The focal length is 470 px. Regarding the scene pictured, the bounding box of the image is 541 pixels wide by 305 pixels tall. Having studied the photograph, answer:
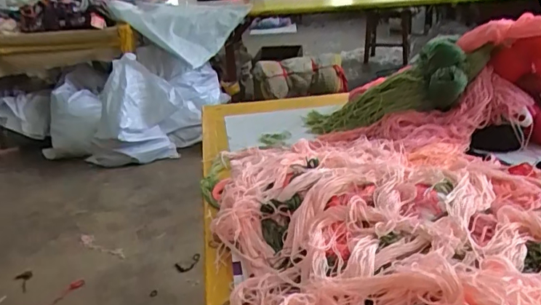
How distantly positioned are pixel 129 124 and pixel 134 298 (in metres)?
0.89

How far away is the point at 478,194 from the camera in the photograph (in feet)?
1.72

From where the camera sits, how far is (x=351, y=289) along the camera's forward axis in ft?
1.38

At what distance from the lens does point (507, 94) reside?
81.3 cm

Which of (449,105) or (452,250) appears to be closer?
(452,250)

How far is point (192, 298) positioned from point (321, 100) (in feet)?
2.53

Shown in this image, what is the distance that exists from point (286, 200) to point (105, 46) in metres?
1.89

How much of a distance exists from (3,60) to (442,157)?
2326mm

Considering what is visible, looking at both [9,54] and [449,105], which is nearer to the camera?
[449,105]

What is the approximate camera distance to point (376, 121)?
853 millimetres

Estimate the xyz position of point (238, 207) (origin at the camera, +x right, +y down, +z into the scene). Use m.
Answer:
(-0.039, 0.068, 0.580)

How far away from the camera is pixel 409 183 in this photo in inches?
21.53

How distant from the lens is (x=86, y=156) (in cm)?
239.3

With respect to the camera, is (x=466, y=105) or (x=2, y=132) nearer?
(x=466, y=105)

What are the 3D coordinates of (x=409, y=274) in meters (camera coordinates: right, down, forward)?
(0.117, 0.103, 0.400)

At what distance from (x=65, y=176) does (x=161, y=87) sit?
66.4cm

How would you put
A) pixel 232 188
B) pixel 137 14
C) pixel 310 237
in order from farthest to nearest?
pixel 137 14, pixel 232 188, pixel 310 237

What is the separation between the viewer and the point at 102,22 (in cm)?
228.2

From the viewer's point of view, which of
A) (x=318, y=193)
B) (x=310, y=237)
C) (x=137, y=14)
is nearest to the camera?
(x=310, y=237)

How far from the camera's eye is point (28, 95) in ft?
8.13

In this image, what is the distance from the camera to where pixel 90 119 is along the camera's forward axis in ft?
7.61

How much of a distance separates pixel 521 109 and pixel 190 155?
70.75 inches

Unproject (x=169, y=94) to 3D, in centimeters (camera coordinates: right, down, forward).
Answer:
(-46.2, -26.2, 215.0)
